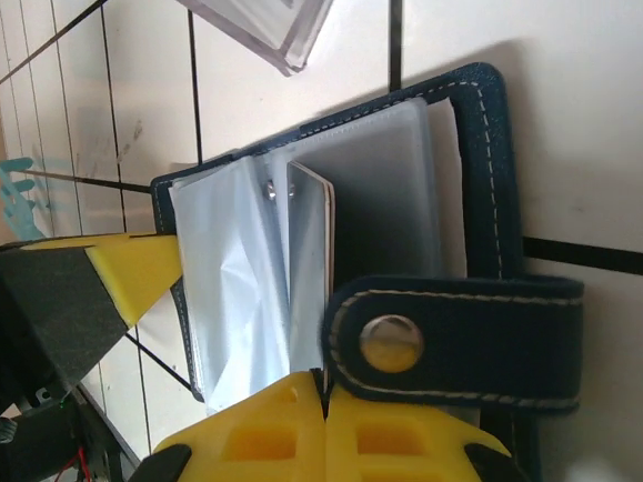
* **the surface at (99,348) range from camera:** 17.2 centimeters
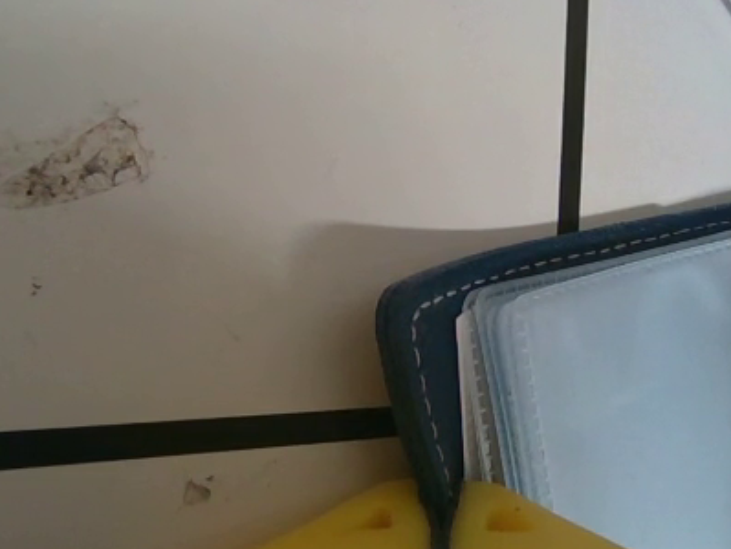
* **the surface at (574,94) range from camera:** 10.3 centimeters
